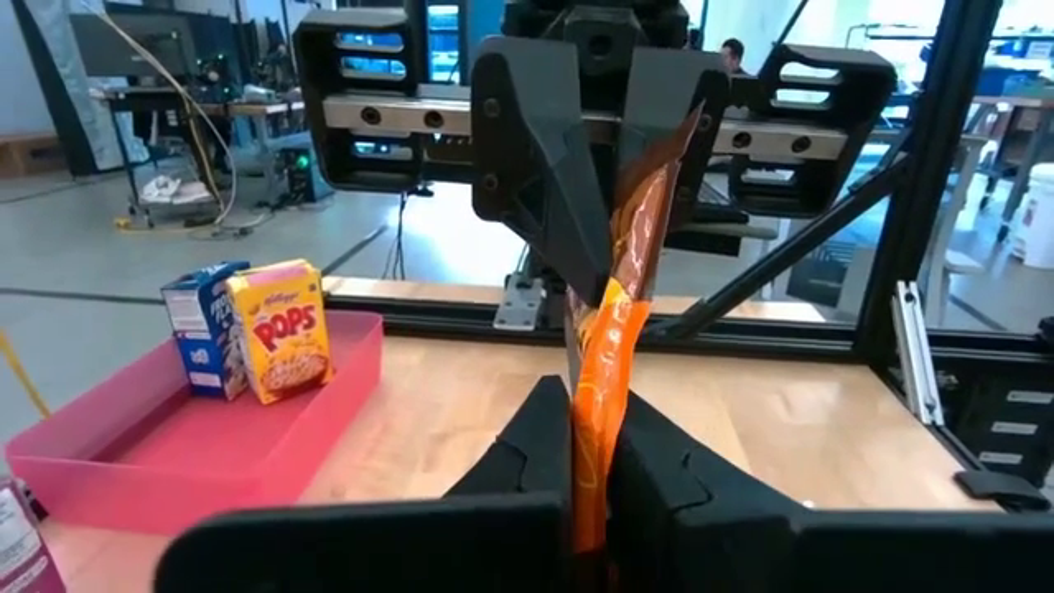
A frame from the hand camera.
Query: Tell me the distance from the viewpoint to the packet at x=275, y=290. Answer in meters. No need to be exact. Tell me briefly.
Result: From the lens, the packet at x=275, y=290 is about 0.50 m away.
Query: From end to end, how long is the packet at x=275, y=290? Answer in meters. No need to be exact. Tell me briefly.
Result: Measured along its longest side, the packet at x=275, y=290 is about 0.13 m.
